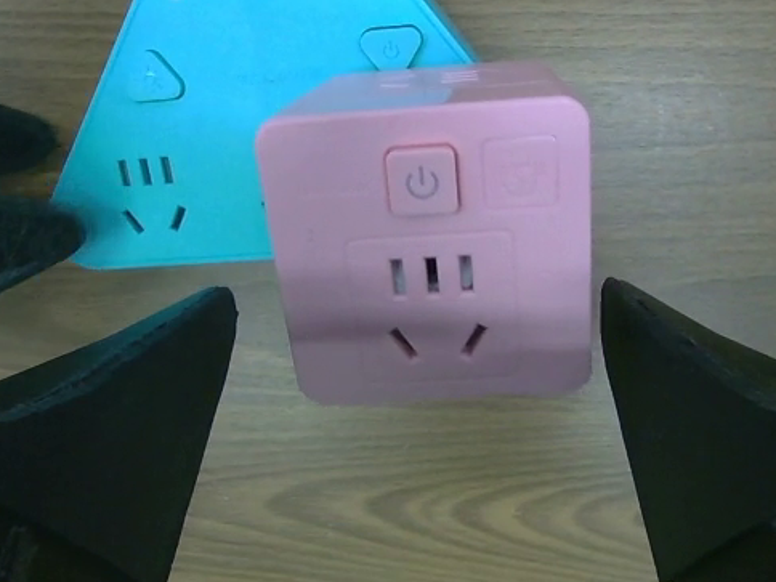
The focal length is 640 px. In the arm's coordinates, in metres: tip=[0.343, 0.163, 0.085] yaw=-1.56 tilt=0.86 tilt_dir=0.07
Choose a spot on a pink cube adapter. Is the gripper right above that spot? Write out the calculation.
Pink cube adapter: pixel (427, 228)
Going straight down, the gripper lands at: (415, 298)
Offset right in the image ≈ 0.006 m
Offset up in the image ≈ 0.018 m
Image right, in the arm's axes = (cos(yaw), sin(yaw)) = (cos(-1.56), sin(-1.56)) = (0.011, -1.000)
Image up, in the arm's axes = (-sin(yaw), cos(yaw)) = (1.000, 0.011)
Move = offset right * image right + offset up * image up = 0.006 * (0.011, -1.000) + 0.018 * (1.000, 0.011) = (0.018, -0.006) m
Target = tip + move = (0.343, 0.163) + (0.018, -0.006) = (0.361, 0.157) m
Distance to move = sqrt(0.018^2 + (-0.006)^2) = 0.019 m
Lined up (within 0.02 m)? 0.019 < 0.02, so yes
